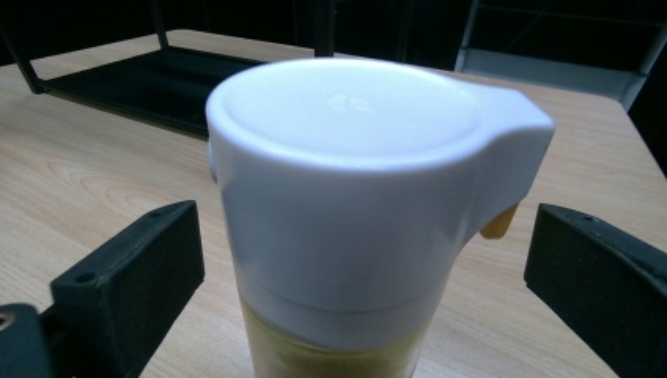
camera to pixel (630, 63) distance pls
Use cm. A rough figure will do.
Approximately 131 cm.
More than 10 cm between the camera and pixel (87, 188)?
yes
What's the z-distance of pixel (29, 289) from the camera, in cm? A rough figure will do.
The depth is 16 cm.
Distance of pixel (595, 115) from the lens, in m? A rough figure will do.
It's roughly 0.36 m from the lens.
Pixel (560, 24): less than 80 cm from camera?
no
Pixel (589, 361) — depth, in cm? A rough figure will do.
Close to 15 cm.
